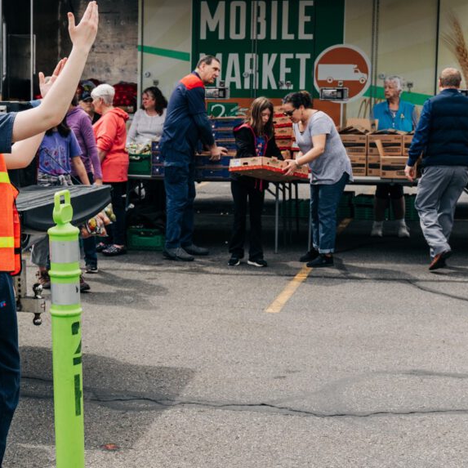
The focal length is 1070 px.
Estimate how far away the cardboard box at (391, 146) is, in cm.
1132.0
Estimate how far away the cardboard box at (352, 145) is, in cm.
1139.8
